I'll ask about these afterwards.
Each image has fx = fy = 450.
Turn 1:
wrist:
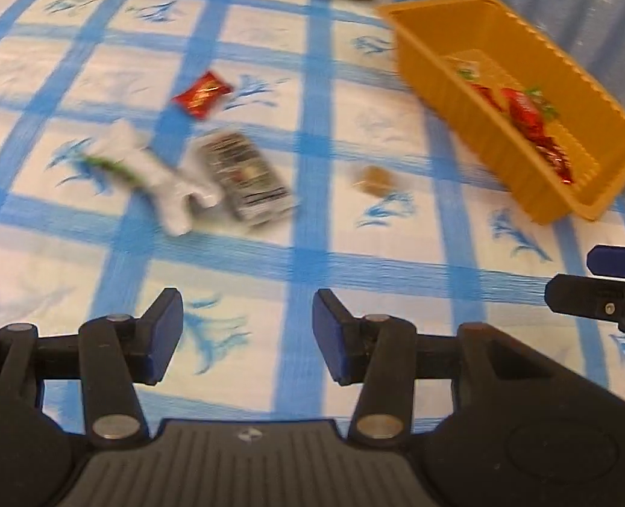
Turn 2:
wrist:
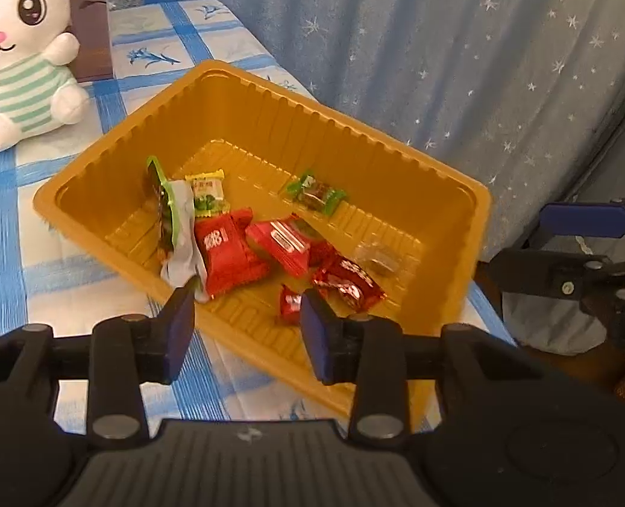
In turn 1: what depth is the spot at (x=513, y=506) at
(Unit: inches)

~1.9 inches

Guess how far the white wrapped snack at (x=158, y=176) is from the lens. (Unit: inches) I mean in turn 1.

~11.2 inches

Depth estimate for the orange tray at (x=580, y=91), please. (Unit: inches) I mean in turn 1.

~16.6 inches

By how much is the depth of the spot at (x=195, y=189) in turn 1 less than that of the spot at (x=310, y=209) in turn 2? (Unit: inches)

3.8 inches

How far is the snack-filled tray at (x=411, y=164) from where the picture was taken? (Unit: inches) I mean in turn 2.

~13.7 inches

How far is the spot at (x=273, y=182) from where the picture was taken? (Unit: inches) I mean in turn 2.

~15.2 inches

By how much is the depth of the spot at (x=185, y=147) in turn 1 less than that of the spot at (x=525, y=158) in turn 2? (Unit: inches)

30.0 inches

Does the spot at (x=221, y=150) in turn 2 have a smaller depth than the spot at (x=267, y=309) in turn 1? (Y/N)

N

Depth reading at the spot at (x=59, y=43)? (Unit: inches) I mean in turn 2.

~12.3 inches

